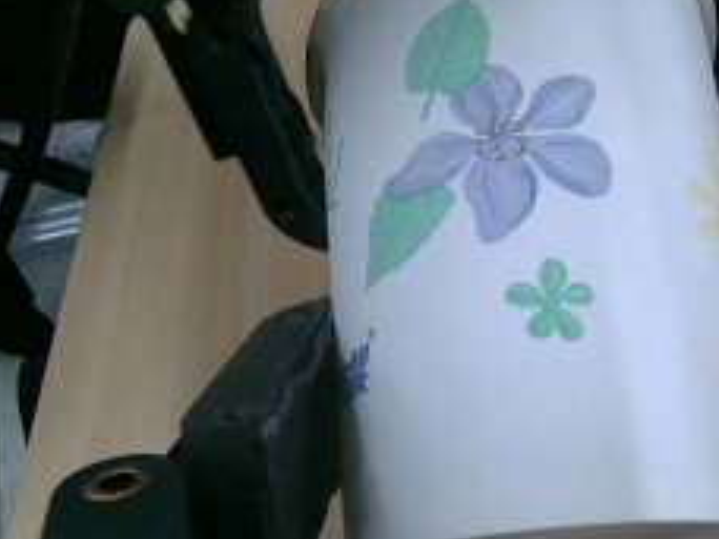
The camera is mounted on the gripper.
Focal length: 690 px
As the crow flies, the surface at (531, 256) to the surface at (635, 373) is 1.6 centimeters.
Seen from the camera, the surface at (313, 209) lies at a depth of 11.7 centimeters.
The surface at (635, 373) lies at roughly 6.5 centimeters from the camera.
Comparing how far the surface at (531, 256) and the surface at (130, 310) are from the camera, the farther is the surface at (130, 310).
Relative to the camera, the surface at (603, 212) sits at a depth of 7.0 centimeters.
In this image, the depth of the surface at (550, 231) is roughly 7.0 centimeters.
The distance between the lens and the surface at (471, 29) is 8.1 centimeters.
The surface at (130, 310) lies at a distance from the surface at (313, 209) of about 20.4 centimeters.
